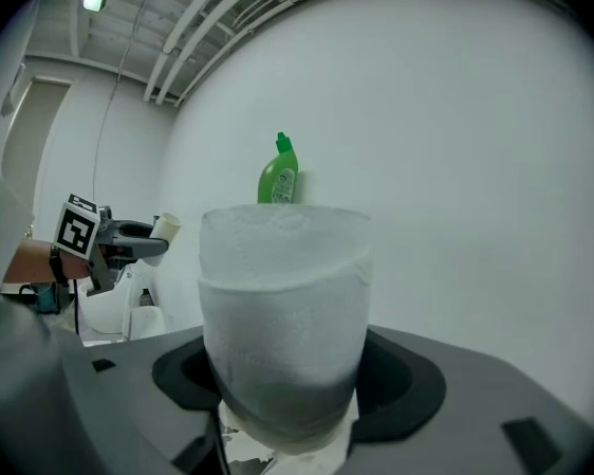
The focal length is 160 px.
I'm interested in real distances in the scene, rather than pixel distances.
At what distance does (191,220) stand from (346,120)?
2.546ft

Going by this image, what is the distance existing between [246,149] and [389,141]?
0.437m

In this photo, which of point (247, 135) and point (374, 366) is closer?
point (374, 366)

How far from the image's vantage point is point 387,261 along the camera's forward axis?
0.246 meters

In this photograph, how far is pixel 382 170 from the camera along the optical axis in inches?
10.20

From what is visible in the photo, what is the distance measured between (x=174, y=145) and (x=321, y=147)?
1.668 metres

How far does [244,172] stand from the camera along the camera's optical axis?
487 millimetres

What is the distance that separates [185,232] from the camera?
2.493ft

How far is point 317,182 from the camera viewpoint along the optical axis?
335mm

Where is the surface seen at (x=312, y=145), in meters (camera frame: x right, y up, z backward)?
(0.036, 0.217, -0.348)

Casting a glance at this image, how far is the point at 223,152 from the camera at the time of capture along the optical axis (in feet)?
1.931

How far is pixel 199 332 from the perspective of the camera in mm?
75

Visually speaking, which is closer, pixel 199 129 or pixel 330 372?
pixel 330 372

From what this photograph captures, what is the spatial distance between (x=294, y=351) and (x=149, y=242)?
28.4 cm

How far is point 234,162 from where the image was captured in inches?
20.95

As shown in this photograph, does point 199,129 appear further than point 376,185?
Yes

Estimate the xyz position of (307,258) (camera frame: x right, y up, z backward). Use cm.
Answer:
(0.4, -0.9, -6.5)

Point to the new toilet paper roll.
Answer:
[285,305]
